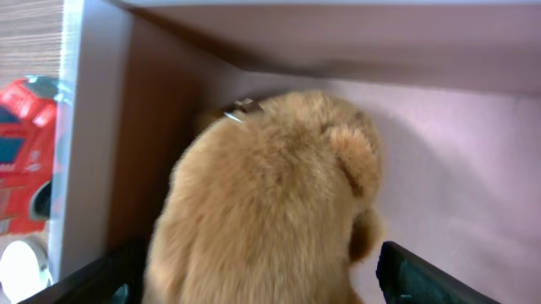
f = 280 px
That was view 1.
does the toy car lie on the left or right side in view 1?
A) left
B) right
A
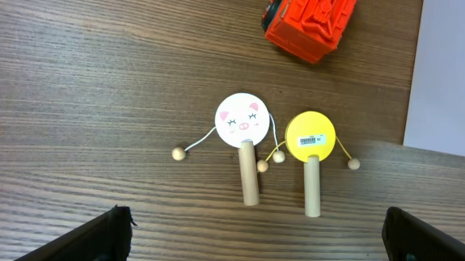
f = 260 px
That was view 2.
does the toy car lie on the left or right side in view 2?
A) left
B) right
B
